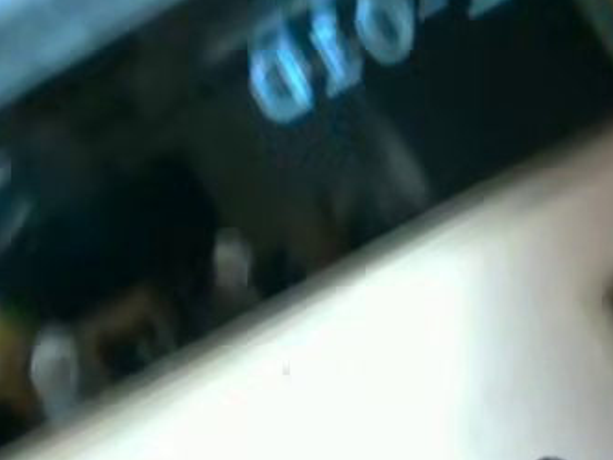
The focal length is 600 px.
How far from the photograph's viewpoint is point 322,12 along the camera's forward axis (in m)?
0.847

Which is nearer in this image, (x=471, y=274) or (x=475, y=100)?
(x=471, y=274)

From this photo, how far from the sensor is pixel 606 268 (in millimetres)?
786

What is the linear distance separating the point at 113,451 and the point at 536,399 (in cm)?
53.9

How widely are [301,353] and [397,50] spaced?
0.432 meters

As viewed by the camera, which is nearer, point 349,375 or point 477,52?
point 349,375

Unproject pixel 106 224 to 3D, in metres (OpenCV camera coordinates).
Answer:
(-0.289, -0.008, 0.838)

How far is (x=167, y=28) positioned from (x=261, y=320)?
16.86 inches

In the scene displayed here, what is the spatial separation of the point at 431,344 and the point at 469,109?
32.4 centimetres

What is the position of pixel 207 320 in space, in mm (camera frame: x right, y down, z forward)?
(-142, 129, 839)

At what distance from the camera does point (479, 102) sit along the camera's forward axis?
0.850 metres

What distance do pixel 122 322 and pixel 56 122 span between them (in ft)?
0.987

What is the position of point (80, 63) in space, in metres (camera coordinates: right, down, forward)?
(-0.321, -0.235, 0.829)

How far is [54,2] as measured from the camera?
31.59 inches

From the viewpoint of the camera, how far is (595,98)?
0.843 m

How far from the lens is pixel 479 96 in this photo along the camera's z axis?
850 millimetres

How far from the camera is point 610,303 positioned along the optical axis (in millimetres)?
785

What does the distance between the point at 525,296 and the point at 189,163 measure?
0.478 meters

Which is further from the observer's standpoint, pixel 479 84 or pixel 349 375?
pixel 479 84

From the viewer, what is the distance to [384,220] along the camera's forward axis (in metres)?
0.850

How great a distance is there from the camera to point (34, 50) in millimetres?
803
